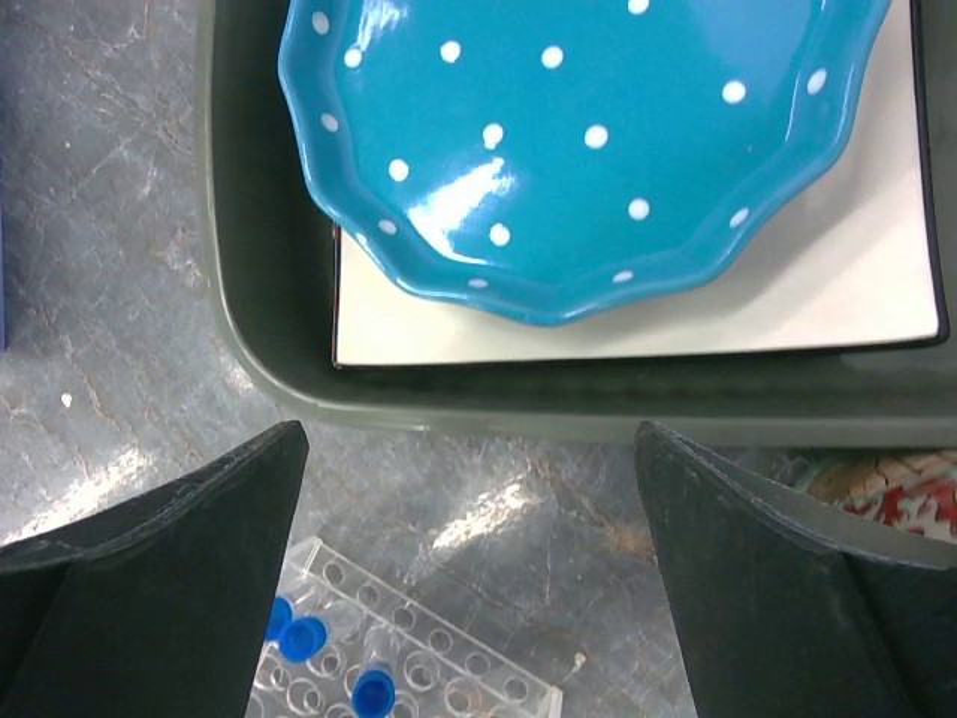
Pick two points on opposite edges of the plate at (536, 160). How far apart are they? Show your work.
Real span ≈ 17.5 cm
Opposite edges: (302, 163), (833, 163)
Apparent span = 833 - 302 = 531 px
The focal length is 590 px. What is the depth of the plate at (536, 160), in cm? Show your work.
Depth = focal length * real span / apparent span = 590 * 17.5 / 531 = 19.4 cm
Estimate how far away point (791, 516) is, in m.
0.086
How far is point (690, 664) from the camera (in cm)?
11.5
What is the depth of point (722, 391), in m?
0.211
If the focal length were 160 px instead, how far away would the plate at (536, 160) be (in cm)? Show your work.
Depth = focal length * real span / apparent span = 160 * 17.5 / 531 = 5.3 cm
